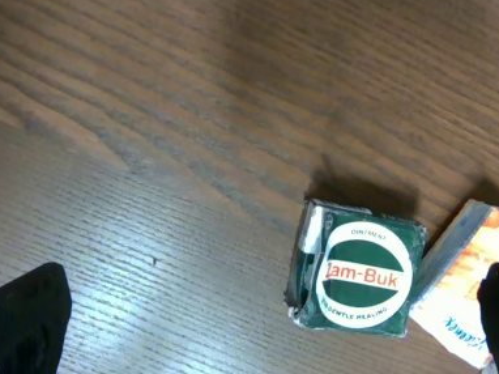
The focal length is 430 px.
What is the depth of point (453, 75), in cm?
24.4
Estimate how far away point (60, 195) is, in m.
0.23
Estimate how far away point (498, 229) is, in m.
0.22
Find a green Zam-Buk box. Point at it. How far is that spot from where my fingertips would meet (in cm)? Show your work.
Where the fingertips would meet: at (266, 289), depth ≈ 9.5 cm
Green Zam-Buk box: at (359, 249), depth ≈ 21.4 cm
Forward = object depth − fingertip depth = 21.4 − 9.5 = 11.9 cm
Right of the fingertips ≈ 4.6 cm
Down from the fingertips ≈ 2.2 cm
Total distance = √(forward² + right² + down²) = √(11.9² + 4.6² + 2.2²) = 12.9 cm
